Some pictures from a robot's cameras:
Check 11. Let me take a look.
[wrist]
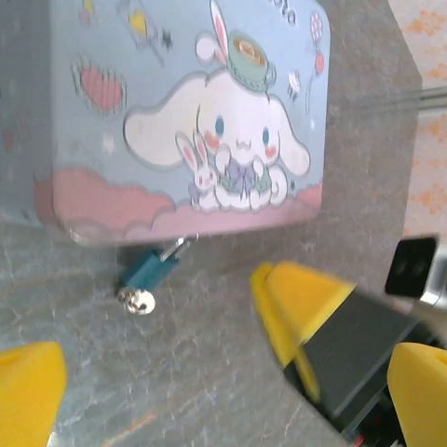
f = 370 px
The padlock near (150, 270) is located 11 centimeters from the end effector's fingertips.
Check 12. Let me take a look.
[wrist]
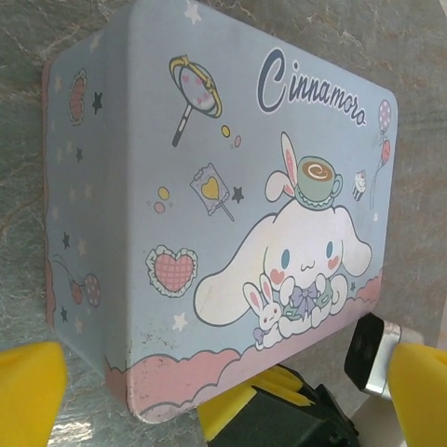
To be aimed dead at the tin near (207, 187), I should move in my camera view up.
